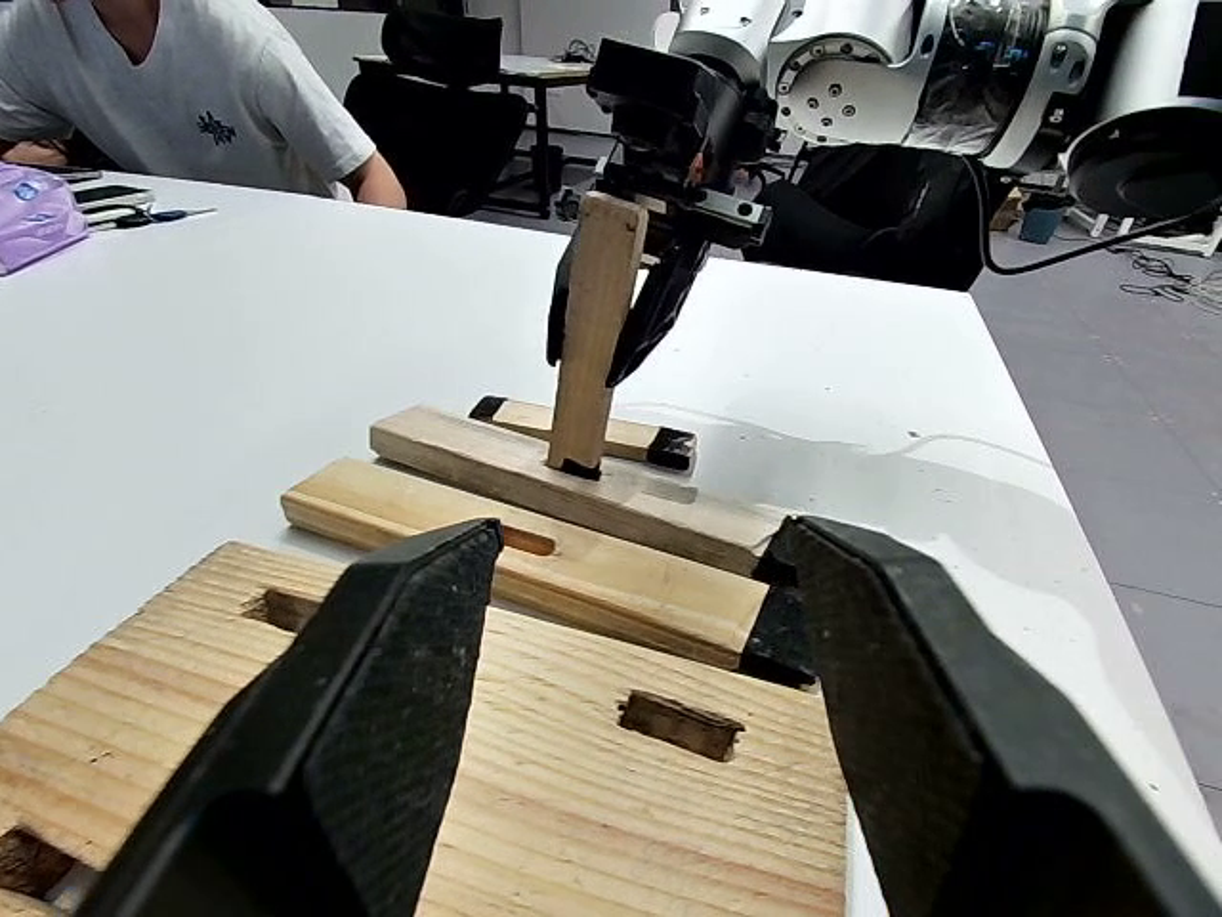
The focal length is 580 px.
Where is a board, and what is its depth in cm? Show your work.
Pixel: (600, 583)
Edge pixels: (292, 489), (750, 630)
Span in the image = √((750 - 292)² + (630 - 489)²) = 479 px
Actual span ≈ 20.7 cm
Depth = focal length · actual span / span in the image = 580 · 20.7 / 479 = 25.1 cm
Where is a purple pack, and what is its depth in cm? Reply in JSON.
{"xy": [41, 218], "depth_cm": 49.8}
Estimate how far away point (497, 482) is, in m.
0.282
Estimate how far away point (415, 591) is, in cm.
6.9
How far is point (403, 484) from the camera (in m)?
0.265
